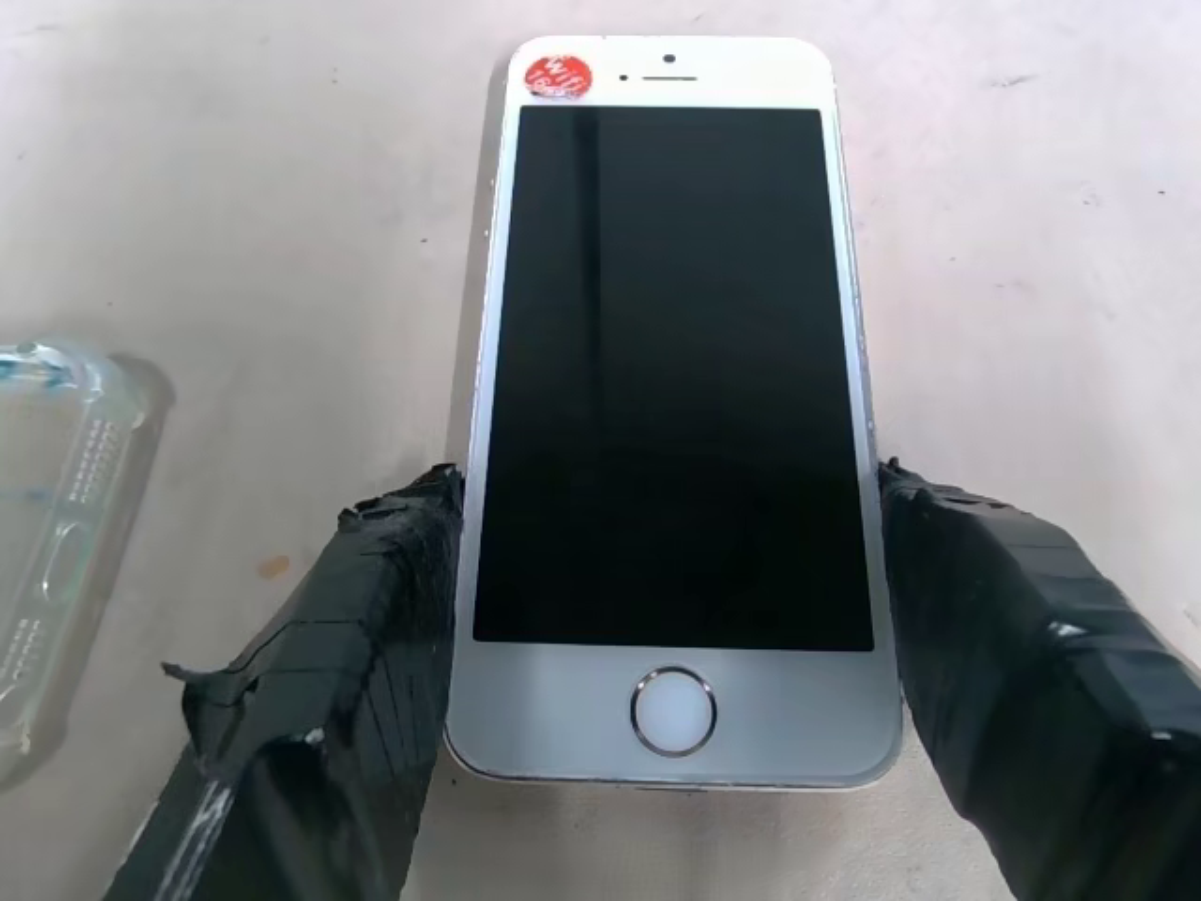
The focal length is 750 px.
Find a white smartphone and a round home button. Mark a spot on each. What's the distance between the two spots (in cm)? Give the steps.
White smartphone: pixel (672, 592), depth ≈ 9.3 cm
Round home button: pixel (672, 704), depth ≈ 8.8 cm
Offset across the image ≈ 1.3 cm
Depth offset = 9.3 − 8.8 = 0.5 cm
Distance = √(offset across the image² + depth offset²) = √(1.3² + 0.5²) = 1.4 cm
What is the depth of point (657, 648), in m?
0.090
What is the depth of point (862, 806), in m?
0.096
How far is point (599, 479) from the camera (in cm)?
9.9
